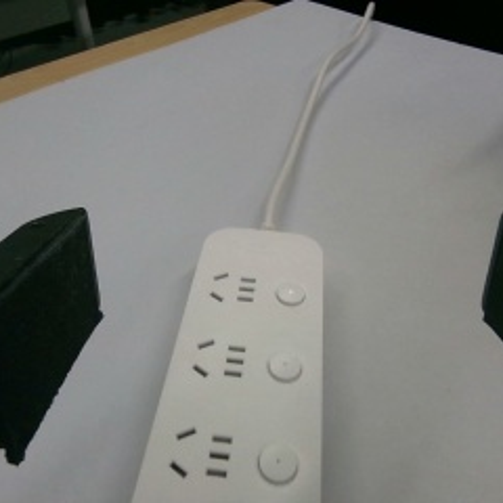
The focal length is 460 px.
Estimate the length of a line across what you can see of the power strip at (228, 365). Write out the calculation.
Actual span ≈ 6.7 cm
Endpoints: (170, 365), (321, 365)
Span in pixels = 321 - 170 = 151 px
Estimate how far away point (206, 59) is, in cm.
52.2
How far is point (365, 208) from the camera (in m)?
0.33
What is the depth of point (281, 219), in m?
0.32
